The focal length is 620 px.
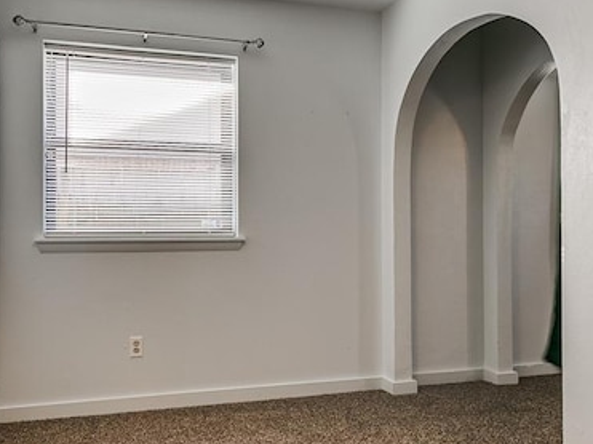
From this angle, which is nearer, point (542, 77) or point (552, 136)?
point (542, 77)

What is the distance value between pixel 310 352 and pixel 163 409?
3.06 feet

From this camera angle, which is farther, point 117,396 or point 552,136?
point 552,136

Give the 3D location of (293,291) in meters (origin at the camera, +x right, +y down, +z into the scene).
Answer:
(-0.03, 0.42, 3.73)

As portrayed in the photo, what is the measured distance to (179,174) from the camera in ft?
11.5

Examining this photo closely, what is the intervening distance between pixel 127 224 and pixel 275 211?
0.87 meters

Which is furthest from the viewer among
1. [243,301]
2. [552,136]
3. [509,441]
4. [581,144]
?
[552,136]

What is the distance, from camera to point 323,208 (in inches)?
149

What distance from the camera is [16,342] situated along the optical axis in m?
3.18

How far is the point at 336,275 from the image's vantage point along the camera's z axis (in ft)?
12.6

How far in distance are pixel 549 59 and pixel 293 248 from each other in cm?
183

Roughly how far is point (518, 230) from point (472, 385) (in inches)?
43.4

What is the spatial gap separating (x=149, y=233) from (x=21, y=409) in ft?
3.72

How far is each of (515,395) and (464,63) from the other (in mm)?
2113

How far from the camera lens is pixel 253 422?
321cm

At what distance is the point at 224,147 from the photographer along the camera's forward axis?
359cm

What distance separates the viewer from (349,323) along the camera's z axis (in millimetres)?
3855

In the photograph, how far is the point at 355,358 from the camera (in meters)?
3.87

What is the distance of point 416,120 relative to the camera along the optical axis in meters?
3.98

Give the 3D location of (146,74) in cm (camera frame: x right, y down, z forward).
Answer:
(-86, -84, 343)

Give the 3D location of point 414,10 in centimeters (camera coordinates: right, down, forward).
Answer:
(67, -121, 353)

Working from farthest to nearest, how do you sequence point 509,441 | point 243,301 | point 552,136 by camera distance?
point 552,136, point 243,301, point 509,441

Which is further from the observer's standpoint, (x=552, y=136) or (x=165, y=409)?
(x=552, y=136)
